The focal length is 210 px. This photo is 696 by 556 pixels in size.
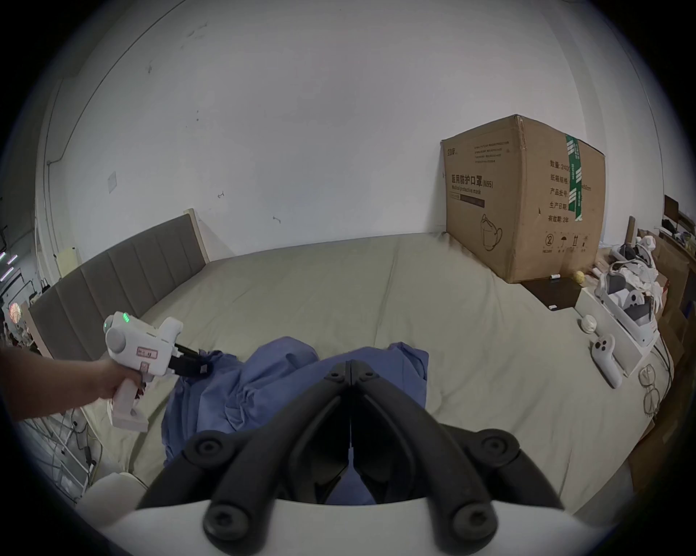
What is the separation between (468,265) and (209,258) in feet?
4.871

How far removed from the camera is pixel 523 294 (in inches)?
17.49

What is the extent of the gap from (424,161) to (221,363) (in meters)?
1.145

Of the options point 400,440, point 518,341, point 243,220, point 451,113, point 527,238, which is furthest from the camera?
point 243,220

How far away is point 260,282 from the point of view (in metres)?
0.737

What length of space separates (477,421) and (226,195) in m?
1.396

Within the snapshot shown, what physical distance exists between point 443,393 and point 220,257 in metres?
1.404

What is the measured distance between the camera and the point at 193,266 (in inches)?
40.99

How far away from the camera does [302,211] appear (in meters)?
1.052

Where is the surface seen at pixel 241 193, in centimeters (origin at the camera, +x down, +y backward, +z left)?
(-48.6, -101.1, 60.3)

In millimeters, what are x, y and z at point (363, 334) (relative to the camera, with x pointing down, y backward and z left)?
(119, -424, -32)

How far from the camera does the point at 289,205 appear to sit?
1.039 meters

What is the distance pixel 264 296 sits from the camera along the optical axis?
63.2cm

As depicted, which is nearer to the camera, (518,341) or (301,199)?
(518,341)

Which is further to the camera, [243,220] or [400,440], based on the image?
[243,220]

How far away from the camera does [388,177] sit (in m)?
0.948

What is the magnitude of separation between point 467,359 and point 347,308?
30.5 centimetres

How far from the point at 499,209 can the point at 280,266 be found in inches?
34.13

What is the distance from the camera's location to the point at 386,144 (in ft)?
2.853

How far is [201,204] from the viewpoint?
1.039 metres

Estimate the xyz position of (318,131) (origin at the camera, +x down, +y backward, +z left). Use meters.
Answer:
(-0.737, -0.854, 0.149)

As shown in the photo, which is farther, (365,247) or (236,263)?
(236,263)

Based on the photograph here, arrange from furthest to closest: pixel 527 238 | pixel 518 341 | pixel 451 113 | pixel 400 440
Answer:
1. pixel 451 113
2. pixel 527 238
3. pixel 518 341
4. pixel 400 440
